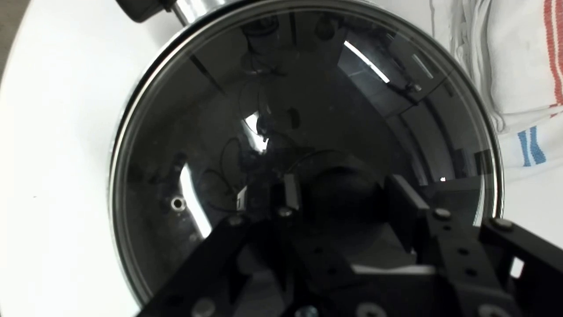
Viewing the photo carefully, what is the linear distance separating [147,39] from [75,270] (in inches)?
8.63

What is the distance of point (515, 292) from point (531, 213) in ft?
1.059

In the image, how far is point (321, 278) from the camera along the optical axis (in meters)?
0.086

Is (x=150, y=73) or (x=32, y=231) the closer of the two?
(x=150, y=73)

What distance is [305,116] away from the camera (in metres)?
0.202

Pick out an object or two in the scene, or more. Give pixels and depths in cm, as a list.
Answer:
- dark knob [343,197]: 15.4 cm
- lid [308,88]: 20.3 cm

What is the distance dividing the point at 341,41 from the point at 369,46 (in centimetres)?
1.9

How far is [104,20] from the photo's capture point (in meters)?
0.280

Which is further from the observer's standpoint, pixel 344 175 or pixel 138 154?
pixel 138 154

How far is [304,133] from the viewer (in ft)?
0.661

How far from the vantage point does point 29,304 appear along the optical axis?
29.0 cm

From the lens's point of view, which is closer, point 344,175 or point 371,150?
point 344,175

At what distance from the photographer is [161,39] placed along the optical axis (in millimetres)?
289

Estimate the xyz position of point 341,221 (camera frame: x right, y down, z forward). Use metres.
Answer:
(0.029, 0.030, 0.155)

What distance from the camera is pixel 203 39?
0.638 ft

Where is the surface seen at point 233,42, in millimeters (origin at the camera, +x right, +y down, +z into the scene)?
(-29, -72, 198)

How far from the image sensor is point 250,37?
7.83 inches

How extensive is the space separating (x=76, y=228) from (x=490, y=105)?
397 millimetres
